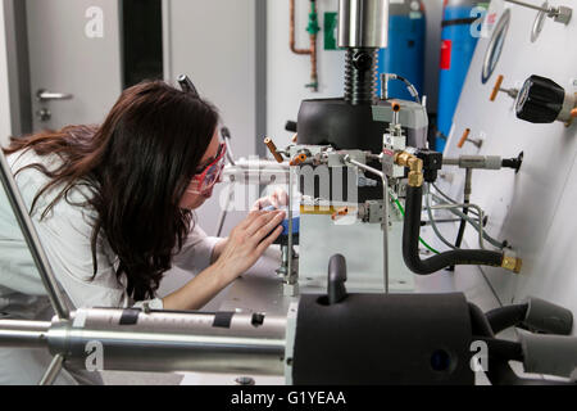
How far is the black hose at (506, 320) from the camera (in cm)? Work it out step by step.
Edges: (487, 320), (527, 305)
Physical size ≈ 4.1 cm
Apparent size = √((527 − 487)² + (320 − 305)²) = 43 px
Focal length ≈ 610 px
Depth = focal length × physical size / apparent size = 610 × 4.1 / 43 = 58.2 cm
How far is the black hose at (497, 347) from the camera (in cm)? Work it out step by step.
Edges: (471, 344), (523, 352)
Physical size ≈ 4.1 cm
Apparent size = √((523 − 471)² + (352 − 344)²) = 53 px
Depth = focal length × physical size / apparent size = 610 × 4.1 / 53 = 47.2 cm
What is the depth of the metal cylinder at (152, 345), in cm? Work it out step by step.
Edges: (47, 338), (285, 345)
Physical size ≈ 19.5 cm
Apparent size = √((285 − 47)² + (345 − 338)²) = 238 px
Depth = focal length × physical size / apparent size = 610 × 19.5 / 238 = 50.0 cm
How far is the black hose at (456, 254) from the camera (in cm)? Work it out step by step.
Edges: (406, 188), (501, 266)
Physical size ≈ 16.0 cm
Apparent size = √((501 − 406)² + (266 − 188)²) = 123 px
Depth = focal length × physical size / apparent size = 610 × 16.0 / 123 = 79.3 cm
